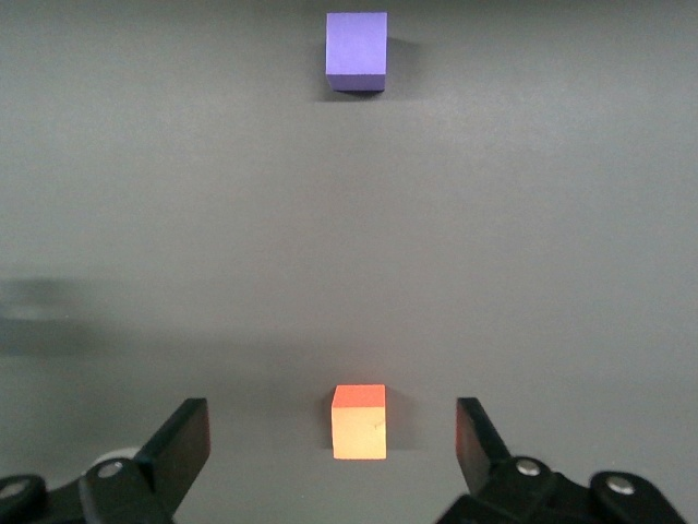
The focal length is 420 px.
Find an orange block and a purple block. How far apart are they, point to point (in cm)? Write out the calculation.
Orange block: pixel (360, 421), depth: about 47.3 cm
Purple block: pixel (357, 51), depth: about 42.1 cm
Offset in the image plane: about 39.0 cm
Depth offset = 47.3 - 42.1 = 5.2 cm
Distance = sqrt(offset in the image plane^2 + depth offset^2) = sqrt(39.0^2 + 5.2^2) = 39.3 cm
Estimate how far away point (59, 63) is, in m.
0.501
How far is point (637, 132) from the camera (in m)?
0.470
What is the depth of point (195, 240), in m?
0.517
